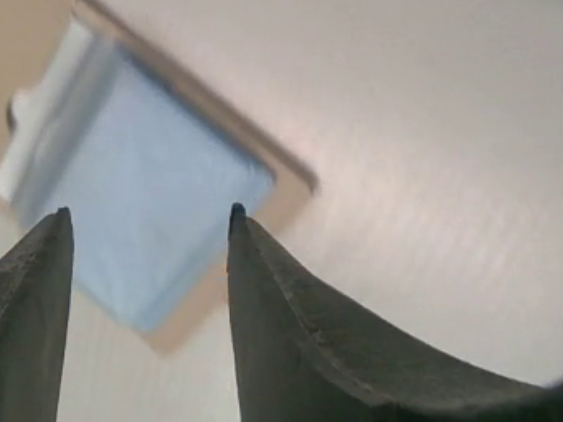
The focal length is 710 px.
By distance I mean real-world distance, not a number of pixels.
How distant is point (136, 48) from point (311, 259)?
91mm

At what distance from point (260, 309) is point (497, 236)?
13.2cm

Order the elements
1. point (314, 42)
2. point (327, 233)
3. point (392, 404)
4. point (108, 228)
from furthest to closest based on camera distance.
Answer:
point (108, 228) > point (327, 233) > point (314, 42) > point (392, 404)

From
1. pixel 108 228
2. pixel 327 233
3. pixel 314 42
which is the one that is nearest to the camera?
pixel 314 42

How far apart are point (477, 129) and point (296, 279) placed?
11.5cm

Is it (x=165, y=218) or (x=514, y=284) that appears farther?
(x=165, y=218)

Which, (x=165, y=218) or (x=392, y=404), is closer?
(x=392, y=404)

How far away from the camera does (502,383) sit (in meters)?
0.073

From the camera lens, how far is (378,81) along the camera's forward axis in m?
0.208

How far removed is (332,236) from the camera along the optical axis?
23.6cm

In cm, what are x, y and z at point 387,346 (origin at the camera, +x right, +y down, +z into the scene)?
(1.1, 1.5, 8.5)

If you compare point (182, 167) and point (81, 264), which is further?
point (81, 264)

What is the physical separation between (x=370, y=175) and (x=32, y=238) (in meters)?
0.124

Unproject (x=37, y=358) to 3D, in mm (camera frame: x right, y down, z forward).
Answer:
(-34, 21, 98)

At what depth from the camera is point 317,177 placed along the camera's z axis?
0.228 meters

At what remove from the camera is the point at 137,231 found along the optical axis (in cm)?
26.3

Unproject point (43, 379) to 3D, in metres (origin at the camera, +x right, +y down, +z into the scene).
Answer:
(-0.035, 0.025, 0.103)

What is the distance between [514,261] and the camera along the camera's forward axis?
22.0 cm

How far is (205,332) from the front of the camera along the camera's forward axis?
0.901 feet

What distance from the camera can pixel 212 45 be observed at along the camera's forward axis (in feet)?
0.719

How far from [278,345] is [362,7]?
132mm

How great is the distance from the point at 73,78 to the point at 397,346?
189 millimetres

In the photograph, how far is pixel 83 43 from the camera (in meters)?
0.234
